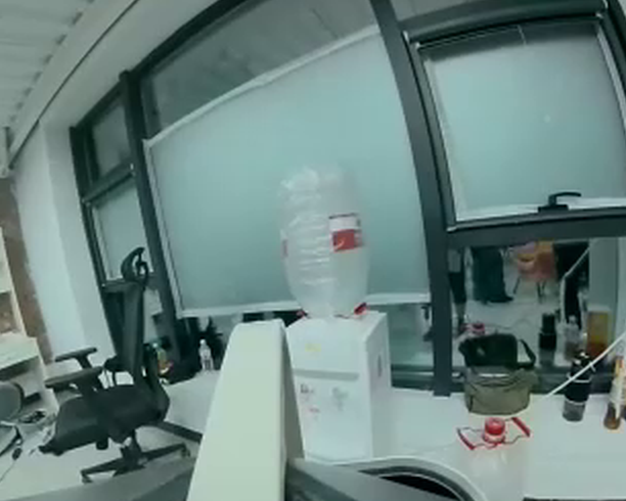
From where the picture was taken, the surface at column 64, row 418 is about 41.0 in away.
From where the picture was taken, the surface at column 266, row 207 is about 63.1 in away.
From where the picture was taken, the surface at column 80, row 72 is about 65.7 in away.
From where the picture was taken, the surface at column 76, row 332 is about 84.4 in away.
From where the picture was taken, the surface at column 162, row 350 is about 76.9 in away.
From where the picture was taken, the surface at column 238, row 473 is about 2.7 in away.
